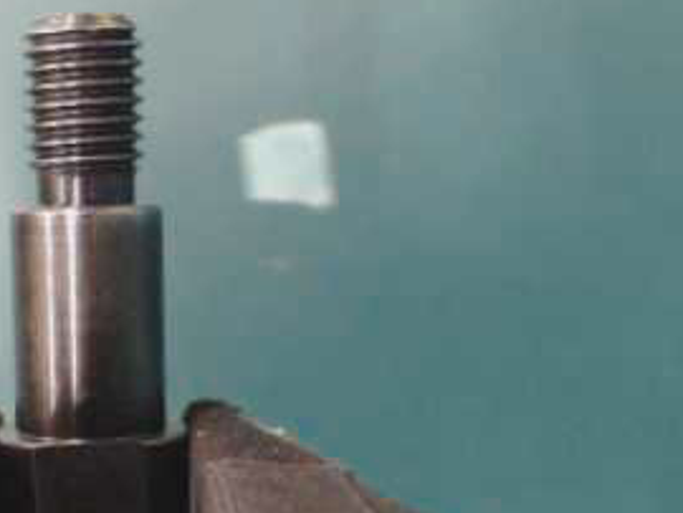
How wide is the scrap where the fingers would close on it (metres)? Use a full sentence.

The scrap is roughly 0.014 m across.

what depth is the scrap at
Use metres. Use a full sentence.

The distance from the camera to the scrap is 0.248 m.

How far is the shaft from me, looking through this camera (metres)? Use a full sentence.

From the lens, the shaft is about 0.154 m away.

